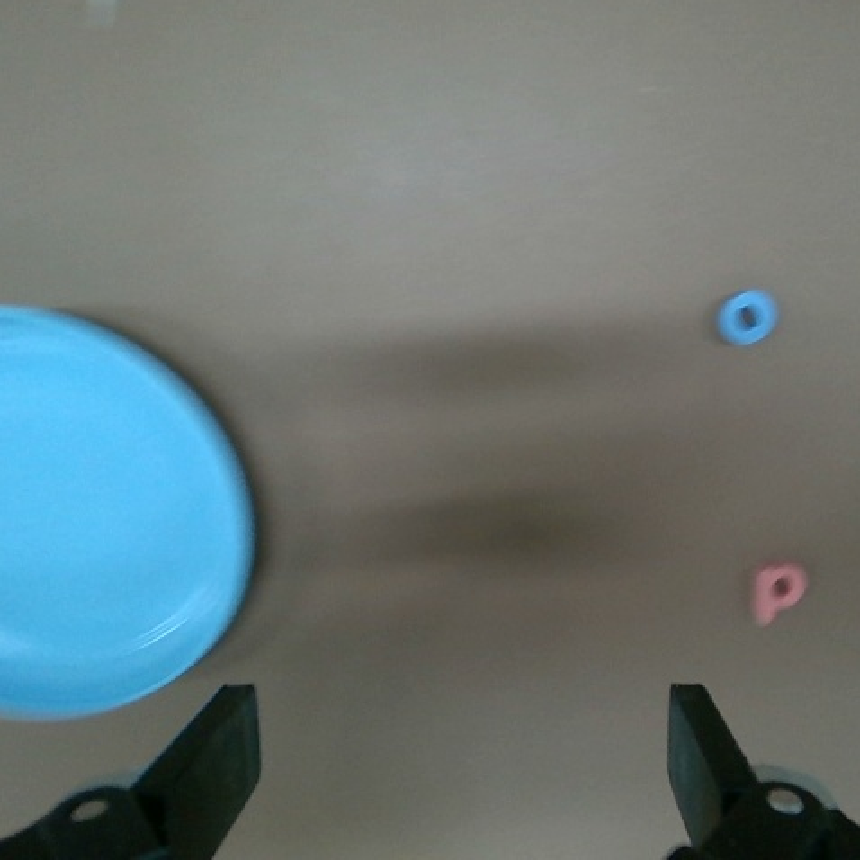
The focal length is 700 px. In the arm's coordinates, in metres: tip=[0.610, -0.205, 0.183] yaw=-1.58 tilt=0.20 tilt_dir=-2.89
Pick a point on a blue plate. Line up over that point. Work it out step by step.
Blue plate: at (90, 504)
Spot straight below the gripper: (467, 452)
Error right in the image: about -0.183 m
Error up in the image: about -0.017 m
Image right, in the arm's axes = (cos(yaw), sin(yaw)) = (cos(-1.58), sin(-1.58)) = (-0.009, -1.000)
Image up, in the arm's axes = (-sin(yaw), cos(yaw)) = (1.000, -0.009)
Move = error right * image right + error up * image up = -0.183 * (-0.009, -1.000) + (-0.017) * (1.000, -0.009) = (-0.015, 0.183) m
New position = tip + move = (0.610, -0.205) + (-0.015, 0.183) = (0.595, -0.022) m
Length of the move = sqrt((-0.015)^2 + 0.183^2) = 0.184 m
Lined up before the move (within 0.02 m)? 0.184 >= 0.02, so no
